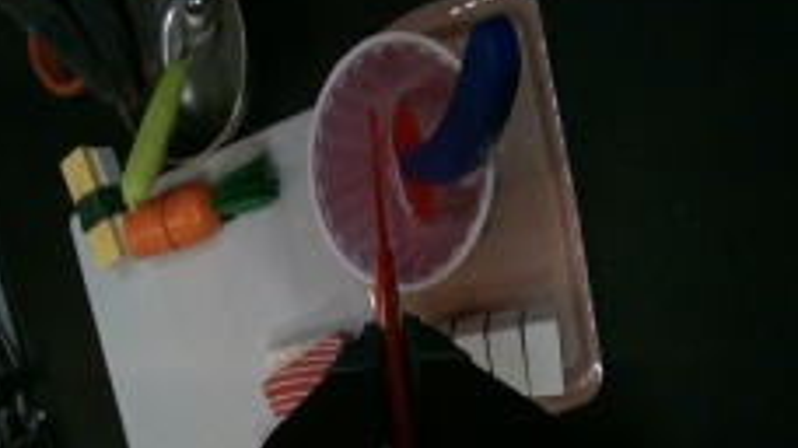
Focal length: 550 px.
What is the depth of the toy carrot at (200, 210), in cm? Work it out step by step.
True size ≈ 12.9 cm
Edge pixels: (127, 239), (273, 182)
Size in the image = √((273 - 127)² + (239 - 182)²) = 157 px
Depth = focal length · true size / size in the image = 550 · 12.9 / 157 = 45.2 cm
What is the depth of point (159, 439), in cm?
51.5
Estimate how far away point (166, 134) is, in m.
0.399
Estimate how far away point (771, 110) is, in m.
0.326
